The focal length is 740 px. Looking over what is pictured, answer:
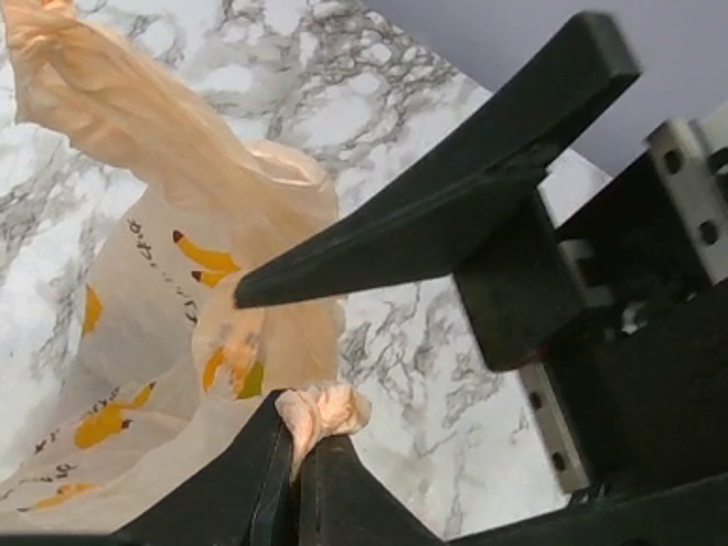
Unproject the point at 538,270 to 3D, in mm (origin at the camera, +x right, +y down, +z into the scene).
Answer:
(51, -1, 219)

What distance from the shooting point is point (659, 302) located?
20.0cm

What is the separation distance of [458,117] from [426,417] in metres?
0.302

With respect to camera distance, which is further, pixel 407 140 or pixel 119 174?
pixel 407 140

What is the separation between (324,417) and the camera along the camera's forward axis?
0.124 meters

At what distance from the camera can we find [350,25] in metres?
0.727

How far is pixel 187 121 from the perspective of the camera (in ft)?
0.699

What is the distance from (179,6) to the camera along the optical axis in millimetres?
668

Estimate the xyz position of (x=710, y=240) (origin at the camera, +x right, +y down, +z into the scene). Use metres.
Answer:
(0.082, -0.008, 0.178)

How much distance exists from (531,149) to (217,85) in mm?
496

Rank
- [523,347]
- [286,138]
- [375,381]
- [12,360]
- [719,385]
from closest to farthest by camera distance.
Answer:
[719,385], [523,347], [12,360], [375,381], [286,138]

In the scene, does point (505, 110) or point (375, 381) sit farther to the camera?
point (375, 381)

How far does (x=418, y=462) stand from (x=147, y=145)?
385 millimetres

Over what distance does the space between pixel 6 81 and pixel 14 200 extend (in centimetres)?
10.8

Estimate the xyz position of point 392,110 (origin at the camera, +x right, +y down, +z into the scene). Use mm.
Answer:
(25, -149, 695)

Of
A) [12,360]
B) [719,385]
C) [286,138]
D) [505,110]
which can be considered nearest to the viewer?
[719,385]

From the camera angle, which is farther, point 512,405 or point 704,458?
point 512,405

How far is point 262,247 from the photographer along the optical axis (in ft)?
0.834

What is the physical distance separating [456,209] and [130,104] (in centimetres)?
9.5

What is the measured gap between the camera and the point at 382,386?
1.848 feet

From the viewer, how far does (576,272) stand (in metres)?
0.210

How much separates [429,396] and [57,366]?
0.276 m

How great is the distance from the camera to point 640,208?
8.03 inches
